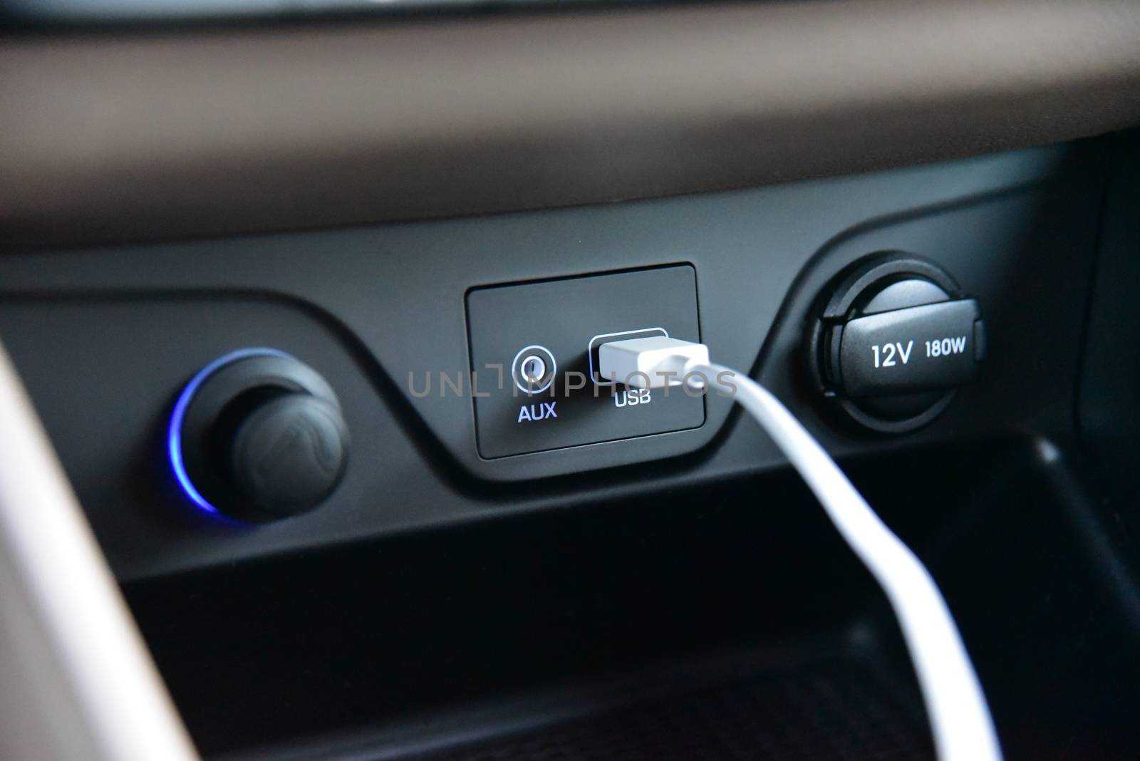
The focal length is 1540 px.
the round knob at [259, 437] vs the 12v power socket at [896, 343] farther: the 12v power socket
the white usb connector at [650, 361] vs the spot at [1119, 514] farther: the spot at [1119, 514]
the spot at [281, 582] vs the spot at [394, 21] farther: the spot at [281, 582]
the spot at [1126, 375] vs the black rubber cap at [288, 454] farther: the spot at [1126, 375]
